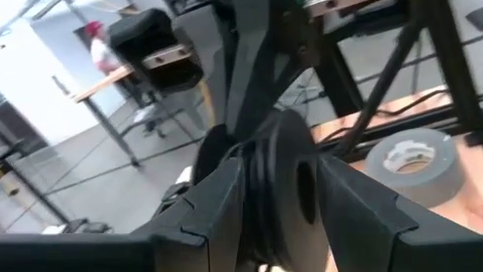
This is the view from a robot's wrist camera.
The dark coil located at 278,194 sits 1.0 centimetres from the gripper's fingertips.
